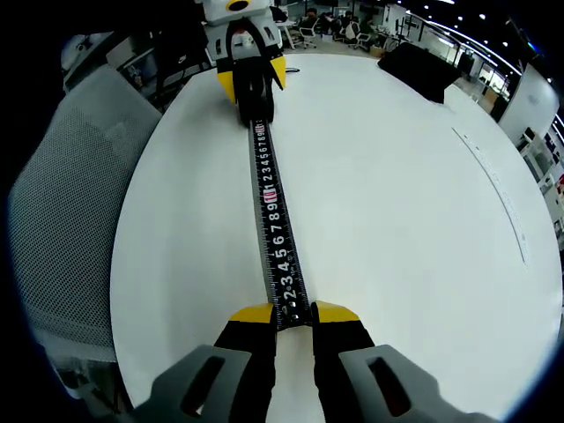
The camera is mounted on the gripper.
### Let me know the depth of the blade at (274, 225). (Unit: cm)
Approximately 14.8 centimetres

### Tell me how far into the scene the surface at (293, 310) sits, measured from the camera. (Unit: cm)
Approximately 11.5 centimetres

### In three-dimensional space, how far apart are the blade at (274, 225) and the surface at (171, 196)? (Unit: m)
Approximately 0.127 metres

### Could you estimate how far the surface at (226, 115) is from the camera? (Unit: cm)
Approximately 24.6 centimetres

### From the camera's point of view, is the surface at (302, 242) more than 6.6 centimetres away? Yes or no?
Yes

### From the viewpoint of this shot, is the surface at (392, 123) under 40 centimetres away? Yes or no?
Yes

